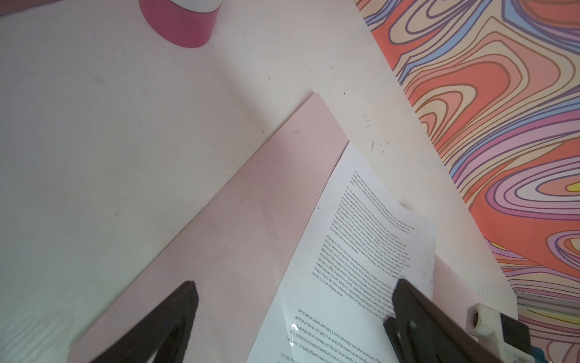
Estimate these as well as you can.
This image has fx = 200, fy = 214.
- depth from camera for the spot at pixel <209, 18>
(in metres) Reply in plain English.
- In this image, the depth of the spot at pixel <209, 18> is roughly 0.178 m.
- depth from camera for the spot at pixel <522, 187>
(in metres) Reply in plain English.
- In this image, the depth of the spot at pixel <522, 187> is roughly 0.502 m.
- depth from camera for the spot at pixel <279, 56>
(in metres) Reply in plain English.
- In this image, the depth of the spot at pixel <279, 56> is roughly 0.262 m.
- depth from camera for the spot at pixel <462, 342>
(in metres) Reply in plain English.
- In this image, the depth of the spot at pixel <462, 342> is roughly 0.061 m.
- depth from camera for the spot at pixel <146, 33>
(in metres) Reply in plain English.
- In this image, the depth of the spot at pixel <146, 33> is roughly 0.178 m.
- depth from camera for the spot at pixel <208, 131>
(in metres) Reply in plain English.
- In this image, the depth of the spot at pixel <208, 131> is roughly 0.193 m.
